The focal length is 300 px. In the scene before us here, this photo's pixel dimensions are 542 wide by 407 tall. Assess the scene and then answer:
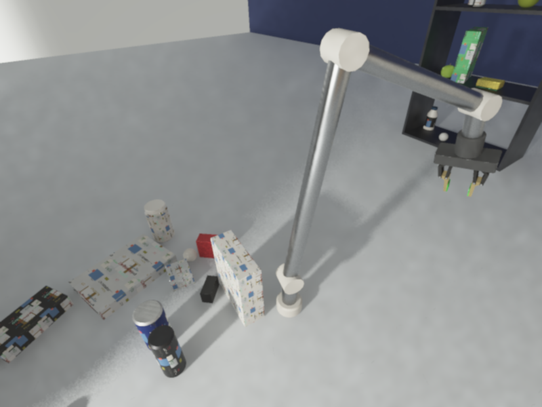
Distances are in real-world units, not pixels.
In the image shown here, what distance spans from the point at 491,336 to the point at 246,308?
1.977ft

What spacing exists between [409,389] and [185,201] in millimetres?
960

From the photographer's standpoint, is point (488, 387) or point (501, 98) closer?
point (501, 98)

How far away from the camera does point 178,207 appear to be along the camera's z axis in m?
1.18

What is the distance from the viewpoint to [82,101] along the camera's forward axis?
7.610ft

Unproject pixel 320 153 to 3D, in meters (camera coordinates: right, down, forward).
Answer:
(0.089, -0.089, 0.533)

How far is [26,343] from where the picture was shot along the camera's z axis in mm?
738

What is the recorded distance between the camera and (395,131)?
1.70m

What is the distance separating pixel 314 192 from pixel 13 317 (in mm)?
830

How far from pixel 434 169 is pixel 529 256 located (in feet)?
1.77

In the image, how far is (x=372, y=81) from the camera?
253.5cm

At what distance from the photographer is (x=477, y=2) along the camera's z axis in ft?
4.06

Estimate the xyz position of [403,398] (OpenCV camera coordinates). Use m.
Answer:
(0.279, 0.411, 0.626)

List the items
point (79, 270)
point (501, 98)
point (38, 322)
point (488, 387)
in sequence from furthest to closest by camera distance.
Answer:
1. point (79, 270)
2. point (38, 322)
3. point (488, 387)
4. point (501, 98)

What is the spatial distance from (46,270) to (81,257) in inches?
3.96

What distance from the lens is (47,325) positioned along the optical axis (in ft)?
2.55

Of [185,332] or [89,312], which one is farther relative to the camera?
[89,312]

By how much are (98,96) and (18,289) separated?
2.00 metres

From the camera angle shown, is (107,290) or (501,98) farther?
(107,290)

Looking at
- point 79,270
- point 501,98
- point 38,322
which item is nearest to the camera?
point 501,98

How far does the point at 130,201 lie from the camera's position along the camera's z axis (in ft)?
4.02

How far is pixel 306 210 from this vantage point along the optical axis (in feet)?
1.97

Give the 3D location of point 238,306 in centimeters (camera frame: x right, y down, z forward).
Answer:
(-8.1, 25.7, 74.4)
